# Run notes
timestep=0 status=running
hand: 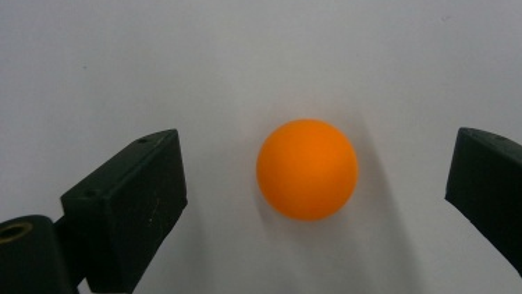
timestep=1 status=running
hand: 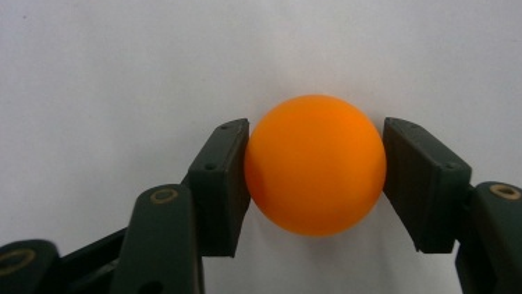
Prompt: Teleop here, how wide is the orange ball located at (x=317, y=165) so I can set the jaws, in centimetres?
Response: approx. 3.7 centimetres

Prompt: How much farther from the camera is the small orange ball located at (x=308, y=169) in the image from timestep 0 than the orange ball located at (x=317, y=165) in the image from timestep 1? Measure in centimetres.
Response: 3.4 centimetres

